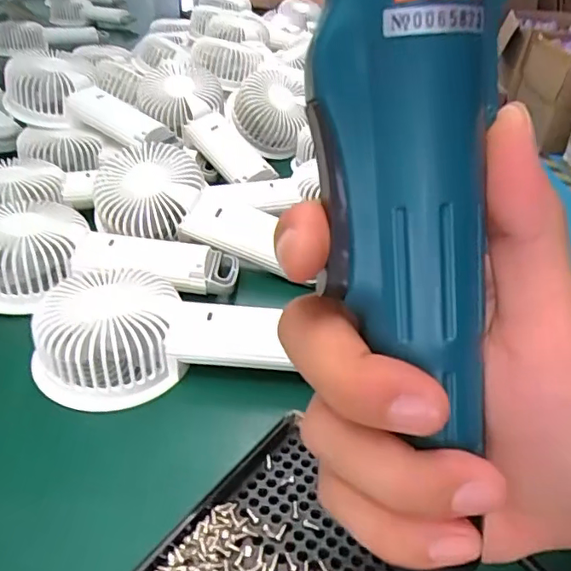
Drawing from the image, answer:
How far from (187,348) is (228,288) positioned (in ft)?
0.24

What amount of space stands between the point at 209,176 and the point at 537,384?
39.6 cm

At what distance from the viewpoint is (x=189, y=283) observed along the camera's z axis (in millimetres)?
353

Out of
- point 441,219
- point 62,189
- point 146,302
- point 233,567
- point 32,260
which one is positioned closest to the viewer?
point 441,219

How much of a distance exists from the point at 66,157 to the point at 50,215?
0.407 feet

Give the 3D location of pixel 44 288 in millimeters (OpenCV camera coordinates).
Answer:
(-154, 2, 343)

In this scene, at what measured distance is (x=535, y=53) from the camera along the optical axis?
242.7cm

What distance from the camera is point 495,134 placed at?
0.13 meters

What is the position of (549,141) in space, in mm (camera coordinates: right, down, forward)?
(1135, -618, 2307)

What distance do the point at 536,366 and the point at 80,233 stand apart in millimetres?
304

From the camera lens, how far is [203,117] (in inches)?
19.10

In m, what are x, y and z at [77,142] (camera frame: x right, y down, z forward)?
(-0.181, -0.124, 0.467)

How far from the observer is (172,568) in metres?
0.21

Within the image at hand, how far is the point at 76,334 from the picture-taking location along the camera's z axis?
28.0 centimetres

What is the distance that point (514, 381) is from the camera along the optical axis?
0.463ft

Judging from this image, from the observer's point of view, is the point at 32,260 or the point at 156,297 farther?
the point at 32,260

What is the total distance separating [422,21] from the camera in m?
0.11

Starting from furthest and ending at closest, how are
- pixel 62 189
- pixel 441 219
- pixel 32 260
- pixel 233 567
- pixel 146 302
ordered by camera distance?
pixel 62 189, pixel 32 260, pixel 146 302, pixel 233 567, pixel 441 219

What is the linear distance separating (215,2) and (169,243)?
21.89 inches

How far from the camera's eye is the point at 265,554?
0.21 m

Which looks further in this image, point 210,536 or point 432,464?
point 210,536

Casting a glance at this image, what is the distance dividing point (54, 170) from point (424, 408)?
386 mm

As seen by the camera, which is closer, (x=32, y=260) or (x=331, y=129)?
(x=331, y=129)
